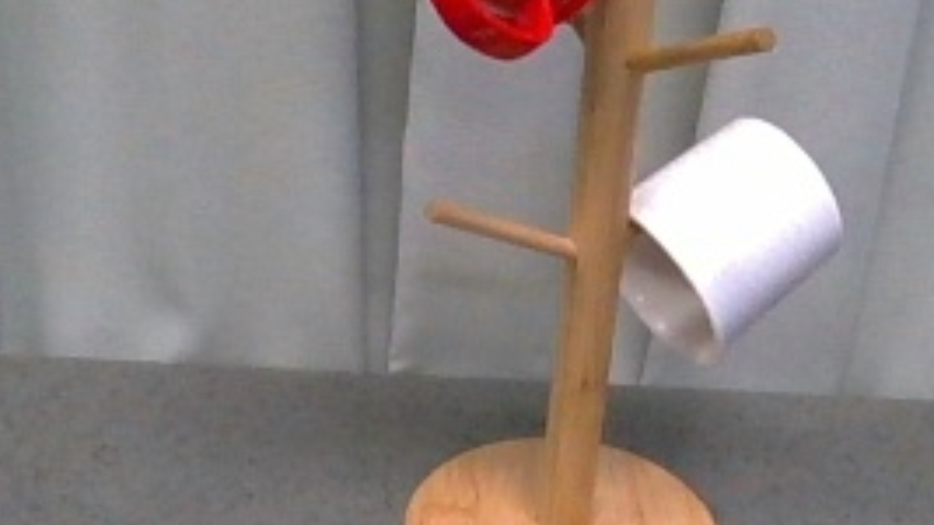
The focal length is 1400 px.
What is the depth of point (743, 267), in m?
0.496
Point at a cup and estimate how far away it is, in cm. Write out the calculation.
Location: (732, 222)
Edges: (634, 311), (805, 156)
Size in pixels = √((805 - 634)² + (311 - 156)²) = 231 px
True size ≈ 8.6 cm
Distance = focal length · true size / size in pixels = 1400 · 8.6 / 231 = 52.1 cm
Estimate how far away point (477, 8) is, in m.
0.381
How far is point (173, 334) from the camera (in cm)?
68.1
